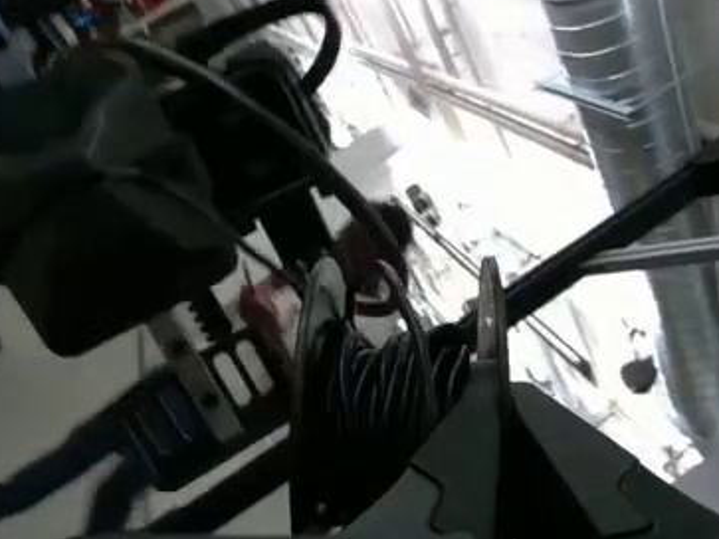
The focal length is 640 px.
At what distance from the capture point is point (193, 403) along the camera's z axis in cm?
22.6

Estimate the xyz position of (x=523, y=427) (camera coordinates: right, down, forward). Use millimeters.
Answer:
(22, 21, 82)

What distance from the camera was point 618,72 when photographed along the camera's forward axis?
103.18 inches

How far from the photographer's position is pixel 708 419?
3601mm

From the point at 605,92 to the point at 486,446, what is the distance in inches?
115.78

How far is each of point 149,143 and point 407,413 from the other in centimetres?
11.7

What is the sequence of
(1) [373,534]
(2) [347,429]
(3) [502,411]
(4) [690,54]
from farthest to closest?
(4) [690,54] > (2) [347,429] > (3) [502,411] > (1) [373,534]

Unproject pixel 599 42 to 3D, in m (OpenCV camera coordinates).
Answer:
(0.989, -0.935, 2.577)

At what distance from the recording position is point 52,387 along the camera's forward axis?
3170mm

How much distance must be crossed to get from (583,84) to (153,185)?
288.9 centimetres

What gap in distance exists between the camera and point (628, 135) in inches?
109.55

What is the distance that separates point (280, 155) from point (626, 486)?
0.200m

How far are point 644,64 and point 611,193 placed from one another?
0.690 metres

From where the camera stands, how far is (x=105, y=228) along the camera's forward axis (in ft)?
0.567

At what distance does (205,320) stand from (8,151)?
7.4 cm

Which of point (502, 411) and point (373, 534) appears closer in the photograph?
point (373, 534)

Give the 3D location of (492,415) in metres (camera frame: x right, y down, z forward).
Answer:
(0.018, 0.020, 0.086)

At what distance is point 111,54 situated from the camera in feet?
0.669

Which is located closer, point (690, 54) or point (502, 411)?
point (502, 411)

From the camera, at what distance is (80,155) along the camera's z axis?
0.174 m

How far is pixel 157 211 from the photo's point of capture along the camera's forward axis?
0.183 metres

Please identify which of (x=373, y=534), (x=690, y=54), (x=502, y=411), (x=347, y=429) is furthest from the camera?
(x=690, y=54)
